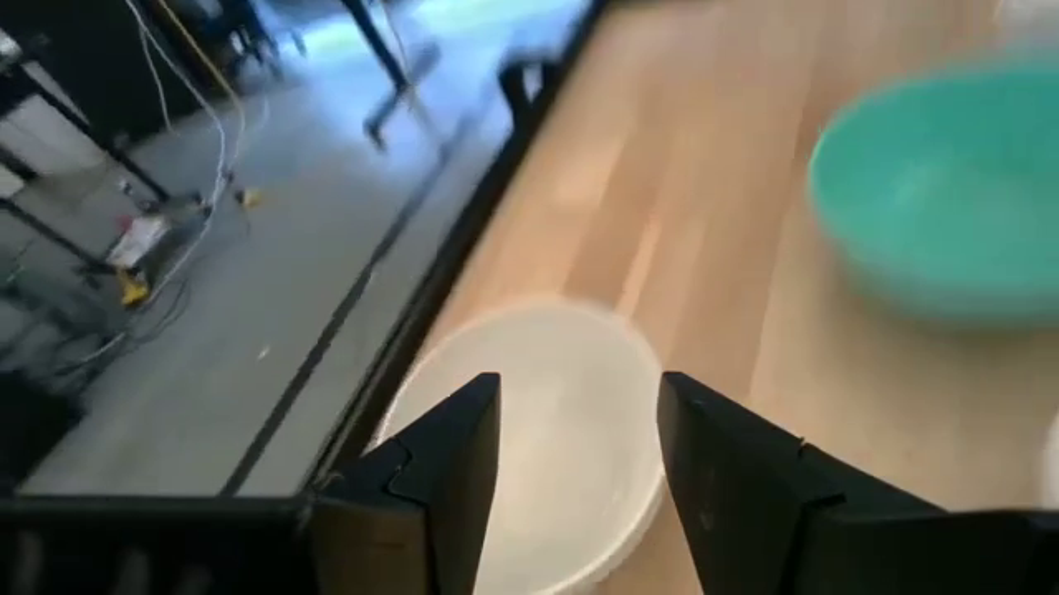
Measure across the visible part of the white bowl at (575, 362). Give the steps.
Real span ≈ 14.5 cm
Edges: (471, 324), (620, 561)
Apparent span = √((620 - 471)² + (561 - 324)²) = 280 px
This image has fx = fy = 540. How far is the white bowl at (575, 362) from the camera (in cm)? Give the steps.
Depth = focal length × real span / apparent span = 540 × 14.5 / 280 = 28.0 cm
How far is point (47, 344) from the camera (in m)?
2.754
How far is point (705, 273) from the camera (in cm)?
36.3
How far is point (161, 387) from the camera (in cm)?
215.0
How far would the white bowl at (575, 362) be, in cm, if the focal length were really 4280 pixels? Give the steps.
Depth = focal length × real span / apparent span = 4280 × 14.5 / 280 = 221.6 cm
